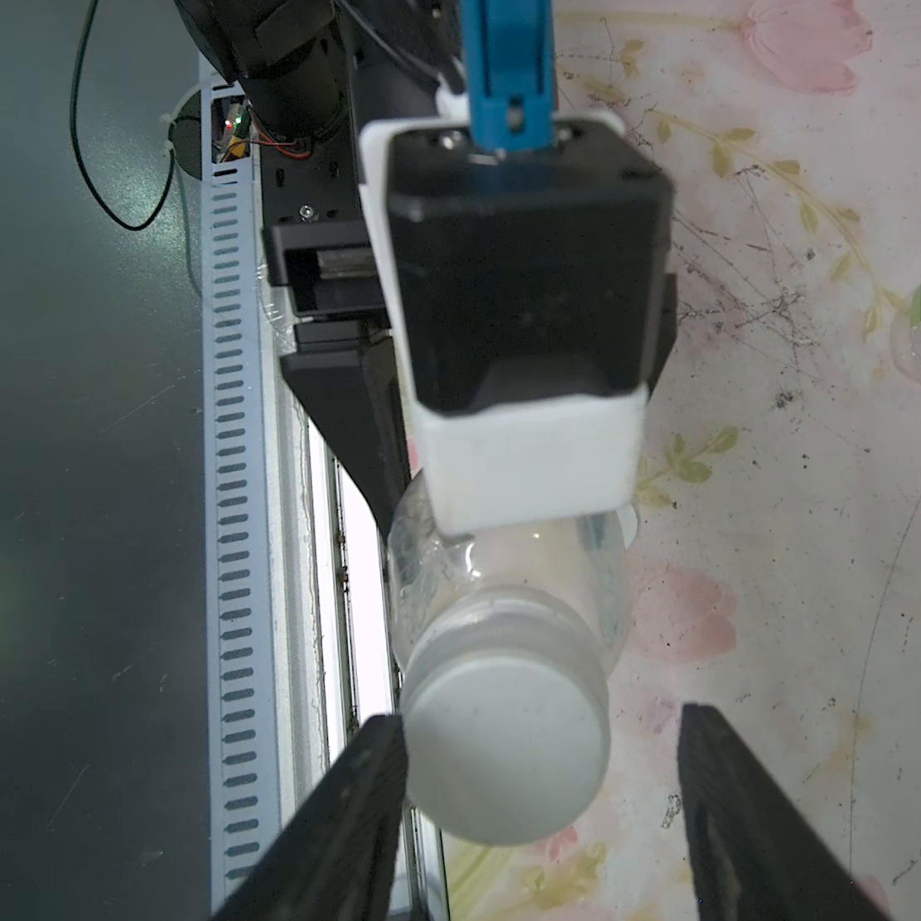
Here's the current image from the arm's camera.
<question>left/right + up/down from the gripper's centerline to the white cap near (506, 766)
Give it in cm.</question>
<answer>0.6 to the left / 0.6 down</answer>
